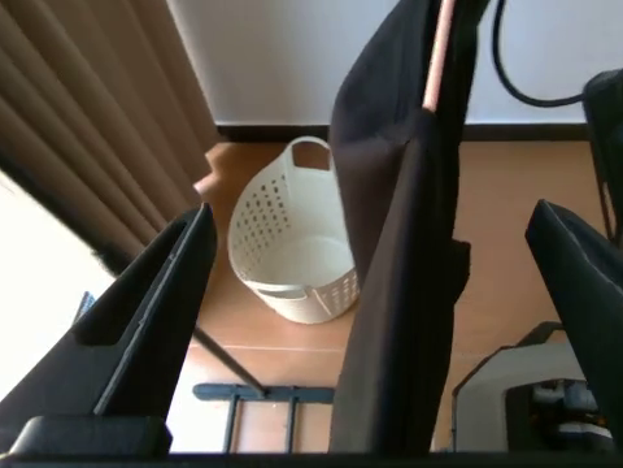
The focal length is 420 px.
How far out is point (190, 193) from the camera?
131.9cm

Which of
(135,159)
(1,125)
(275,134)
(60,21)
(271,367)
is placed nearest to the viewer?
(1,125)

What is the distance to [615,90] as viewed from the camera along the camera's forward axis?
47.4 centimetres

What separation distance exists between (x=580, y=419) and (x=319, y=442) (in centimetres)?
63.7

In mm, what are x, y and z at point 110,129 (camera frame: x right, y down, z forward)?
(-427, -225, 937)

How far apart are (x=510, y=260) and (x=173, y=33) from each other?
4.093 ft

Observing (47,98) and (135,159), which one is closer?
(47,98)

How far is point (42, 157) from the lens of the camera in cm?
74.2

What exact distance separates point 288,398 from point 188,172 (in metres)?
0.786

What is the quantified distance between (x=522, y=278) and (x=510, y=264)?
5.8cm

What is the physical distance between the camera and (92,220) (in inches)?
34.76

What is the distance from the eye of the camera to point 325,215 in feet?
4.430

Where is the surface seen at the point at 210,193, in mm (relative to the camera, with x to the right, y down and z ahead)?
(-373, -154, 1622)

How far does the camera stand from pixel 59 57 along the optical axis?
786 mm

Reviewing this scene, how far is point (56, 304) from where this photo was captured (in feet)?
4.332

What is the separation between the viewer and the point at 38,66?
72.3 centimetres

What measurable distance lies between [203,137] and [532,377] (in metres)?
1.292

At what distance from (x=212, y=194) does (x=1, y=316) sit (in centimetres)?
73.2

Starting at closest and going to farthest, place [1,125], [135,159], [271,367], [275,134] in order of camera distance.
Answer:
[1,125] < [135,159] < [271,367] < [275,134]

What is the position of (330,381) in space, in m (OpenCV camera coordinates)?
(0.055, 0.415, 1.186)

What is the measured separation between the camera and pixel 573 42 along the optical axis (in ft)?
3.954

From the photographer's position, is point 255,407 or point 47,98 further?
point 255,407
